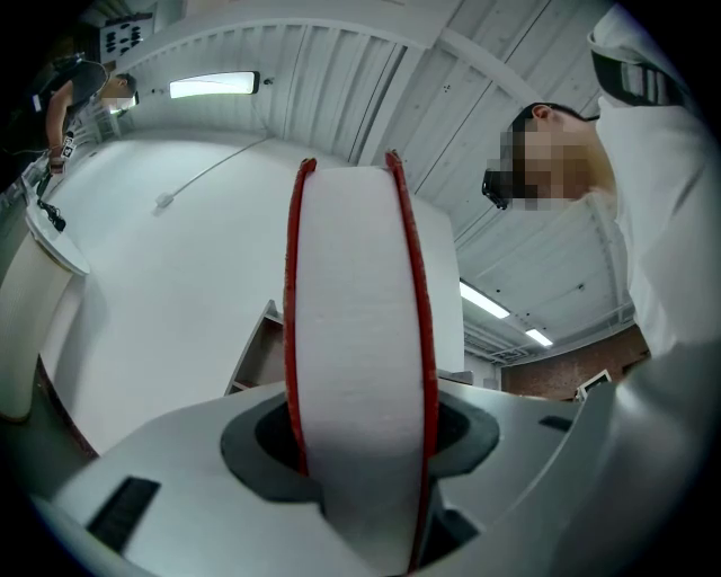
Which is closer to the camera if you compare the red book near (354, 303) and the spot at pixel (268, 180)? Of the red book near (354, 303) and the spot at pixel (268, 180), the camera is closer to the red book near (354, 303).
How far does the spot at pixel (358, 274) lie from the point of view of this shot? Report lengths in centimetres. The distance between the lens and the spot at pixel (358, 274) is 7.0 cm.
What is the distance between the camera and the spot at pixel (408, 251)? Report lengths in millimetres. The depth of the spot at pixel (408, 251) is 73 mm.
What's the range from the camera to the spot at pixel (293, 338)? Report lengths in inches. Looking through the camera, the spot at pixel (293, 338) is about 2.5 in away.
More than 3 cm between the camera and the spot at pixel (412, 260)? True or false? True.
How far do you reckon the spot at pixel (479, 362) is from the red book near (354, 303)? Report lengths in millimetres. Going straight from the spot at pixel (479, 362) to the red book near (354, 303) covers 5222 mm.
